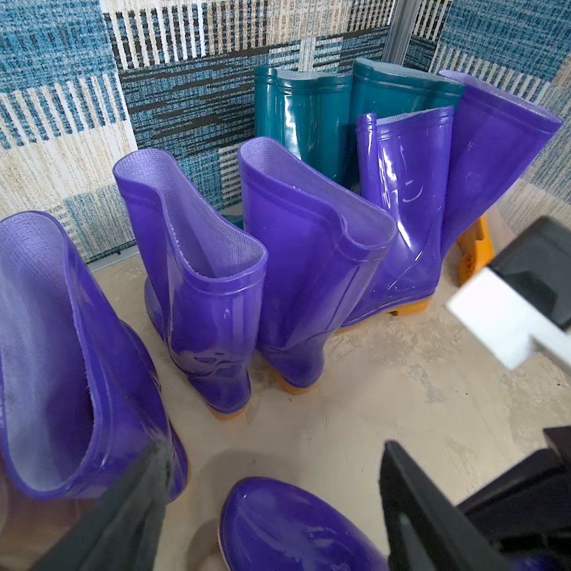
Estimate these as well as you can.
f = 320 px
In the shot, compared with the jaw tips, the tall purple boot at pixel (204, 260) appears higher.
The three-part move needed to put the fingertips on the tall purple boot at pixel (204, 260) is 4.8 centimeters left, 0.2 centimeters up and 13.1 centimeters forward.
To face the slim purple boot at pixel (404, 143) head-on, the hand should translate 16.6 centimeters right and 4.5 centimeters up.
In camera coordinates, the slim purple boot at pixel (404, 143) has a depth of 41.6 centimeters.
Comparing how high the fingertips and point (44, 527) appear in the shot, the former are higher.
